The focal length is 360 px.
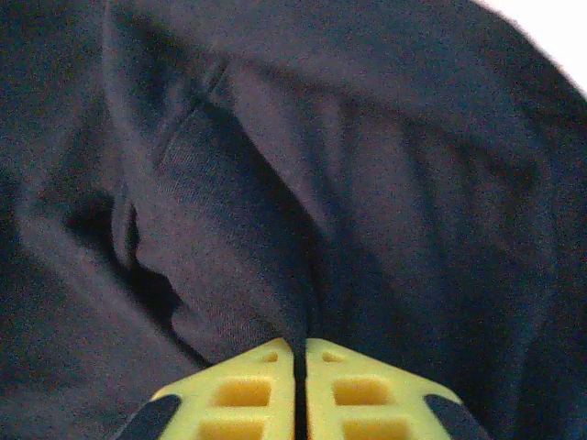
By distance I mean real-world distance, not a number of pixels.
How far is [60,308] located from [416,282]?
0.491 ft

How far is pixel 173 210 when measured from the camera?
4.63 inches

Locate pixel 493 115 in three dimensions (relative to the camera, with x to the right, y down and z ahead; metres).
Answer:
(0.088, -0.048, 0.157)

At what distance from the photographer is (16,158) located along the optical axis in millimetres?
157

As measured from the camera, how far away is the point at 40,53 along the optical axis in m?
0.164

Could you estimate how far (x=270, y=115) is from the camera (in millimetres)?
150

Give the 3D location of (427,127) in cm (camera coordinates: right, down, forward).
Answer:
(5.8, -4.2, 15.6)

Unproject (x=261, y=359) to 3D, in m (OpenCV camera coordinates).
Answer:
(-0.007, 0.030, 0.079)

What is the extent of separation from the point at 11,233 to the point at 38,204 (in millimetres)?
17

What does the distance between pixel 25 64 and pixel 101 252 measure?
9.7 centimetres

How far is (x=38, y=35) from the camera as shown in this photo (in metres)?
0.165

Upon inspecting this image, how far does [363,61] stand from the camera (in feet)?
0.496

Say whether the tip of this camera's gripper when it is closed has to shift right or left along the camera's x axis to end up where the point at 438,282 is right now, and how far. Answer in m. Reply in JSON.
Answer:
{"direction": "right", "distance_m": 0.058}

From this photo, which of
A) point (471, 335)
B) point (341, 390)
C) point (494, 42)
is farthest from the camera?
point (494, 42)

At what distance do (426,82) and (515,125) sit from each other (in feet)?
0.149

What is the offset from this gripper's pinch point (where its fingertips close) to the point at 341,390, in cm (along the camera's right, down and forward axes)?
(0.8, -0.1, -2.2)

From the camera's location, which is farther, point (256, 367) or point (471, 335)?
point (471, 335)

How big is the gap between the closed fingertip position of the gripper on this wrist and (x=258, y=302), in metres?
0.019

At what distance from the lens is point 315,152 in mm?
150

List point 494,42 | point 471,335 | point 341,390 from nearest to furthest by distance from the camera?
point 341,390
point 471,335
point 494,42

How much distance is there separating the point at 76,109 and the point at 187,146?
0.250 feet

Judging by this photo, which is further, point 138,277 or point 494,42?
point 494,42

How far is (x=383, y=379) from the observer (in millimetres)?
69

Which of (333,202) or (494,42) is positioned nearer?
(333,202)

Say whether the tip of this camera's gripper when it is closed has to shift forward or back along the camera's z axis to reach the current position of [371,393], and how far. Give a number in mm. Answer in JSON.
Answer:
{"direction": "back", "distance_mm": 21}

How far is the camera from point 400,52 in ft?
0.509

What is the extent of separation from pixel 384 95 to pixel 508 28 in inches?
3.10
